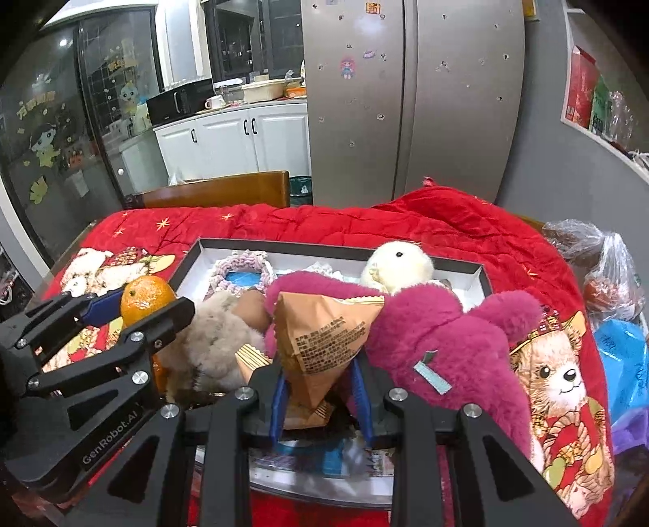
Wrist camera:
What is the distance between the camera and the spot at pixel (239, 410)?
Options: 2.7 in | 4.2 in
2.7 in
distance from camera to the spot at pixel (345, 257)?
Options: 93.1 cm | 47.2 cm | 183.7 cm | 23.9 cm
23.9 cm
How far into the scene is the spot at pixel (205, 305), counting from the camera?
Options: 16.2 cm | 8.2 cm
16.2 cm
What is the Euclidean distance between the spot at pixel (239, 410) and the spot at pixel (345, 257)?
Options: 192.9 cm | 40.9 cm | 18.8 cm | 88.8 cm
18.8 cm
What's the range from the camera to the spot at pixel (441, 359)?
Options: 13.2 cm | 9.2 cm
9.2 cm
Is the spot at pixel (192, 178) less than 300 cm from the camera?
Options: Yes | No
Yes
